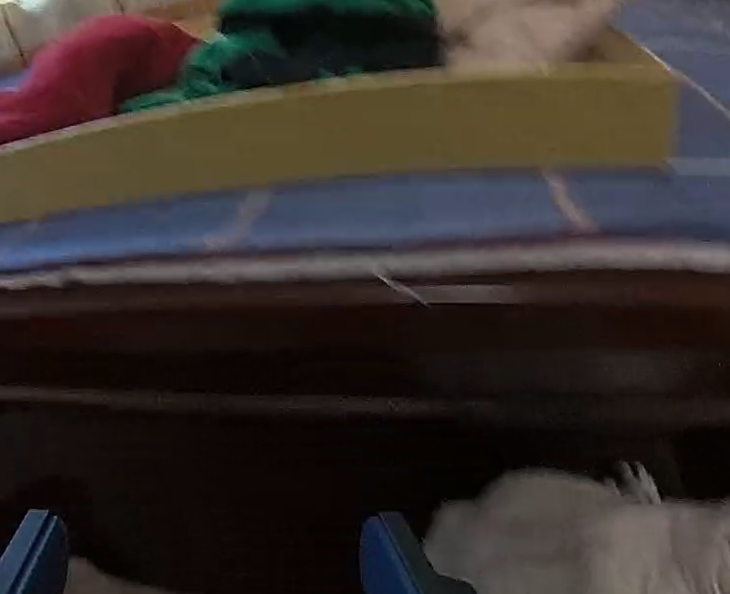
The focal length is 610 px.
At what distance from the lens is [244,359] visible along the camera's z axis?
0.537ft

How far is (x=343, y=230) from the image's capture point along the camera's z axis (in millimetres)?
157

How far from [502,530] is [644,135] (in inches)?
5.23

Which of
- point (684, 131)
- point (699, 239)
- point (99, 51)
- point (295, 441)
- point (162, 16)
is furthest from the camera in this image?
point (162, 16)

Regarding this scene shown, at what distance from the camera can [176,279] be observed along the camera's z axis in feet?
0.51

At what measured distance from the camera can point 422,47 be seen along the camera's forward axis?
19.8 centimetres

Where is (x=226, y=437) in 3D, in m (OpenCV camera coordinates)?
(-0.072, 0.074, 0.309)

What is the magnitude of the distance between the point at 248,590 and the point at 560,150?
0.21m

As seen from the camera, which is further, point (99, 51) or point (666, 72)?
point (99, 51)

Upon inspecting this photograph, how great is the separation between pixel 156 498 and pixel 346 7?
0.24 meters

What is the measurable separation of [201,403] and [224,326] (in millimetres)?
41

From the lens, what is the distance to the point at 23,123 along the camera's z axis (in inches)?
8.17

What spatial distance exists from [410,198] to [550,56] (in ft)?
0.29

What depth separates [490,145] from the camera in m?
0.17

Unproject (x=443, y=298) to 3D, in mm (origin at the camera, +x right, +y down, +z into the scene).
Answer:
(18, 0, 139)

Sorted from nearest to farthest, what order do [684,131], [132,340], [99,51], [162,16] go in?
[132,340]
[684,131]
[99,51]
[162,16]

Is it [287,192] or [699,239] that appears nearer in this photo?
[699,239]

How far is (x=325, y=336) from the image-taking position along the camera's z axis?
0.498 ft

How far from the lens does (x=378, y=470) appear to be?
0.28 m

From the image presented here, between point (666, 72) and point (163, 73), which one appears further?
point (163, 73)

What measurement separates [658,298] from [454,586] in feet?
0.28

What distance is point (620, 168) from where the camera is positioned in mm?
170

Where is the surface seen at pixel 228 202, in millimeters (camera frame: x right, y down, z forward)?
(-41, -29, 181)
